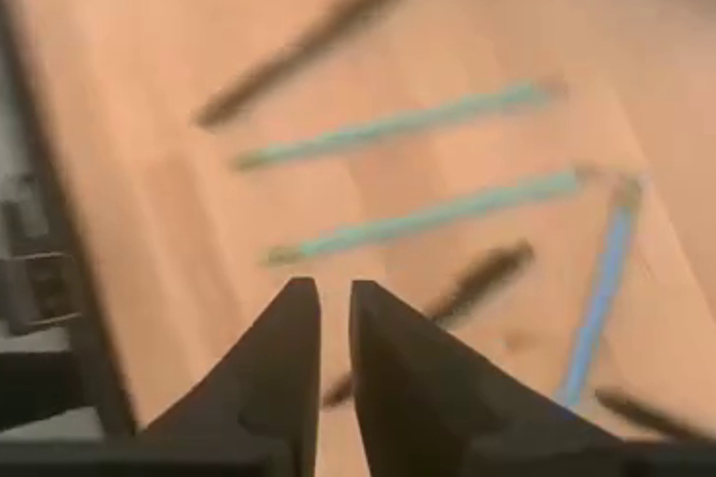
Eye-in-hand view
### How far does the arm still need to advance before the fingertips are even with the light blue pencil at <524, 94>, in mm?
approx. 232 millimeters

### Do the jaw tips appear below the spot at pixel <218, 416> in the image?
no

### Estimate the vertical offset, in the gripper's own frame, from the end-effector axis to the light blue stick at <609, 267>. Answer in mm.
down by 83 millimeters

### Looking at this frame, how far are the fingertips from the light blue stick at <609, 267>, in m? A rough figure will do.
approx. 0.26 meters

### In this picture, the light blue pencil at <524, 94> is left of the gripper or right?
right

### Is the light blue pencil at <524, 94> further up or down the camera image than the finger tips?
up

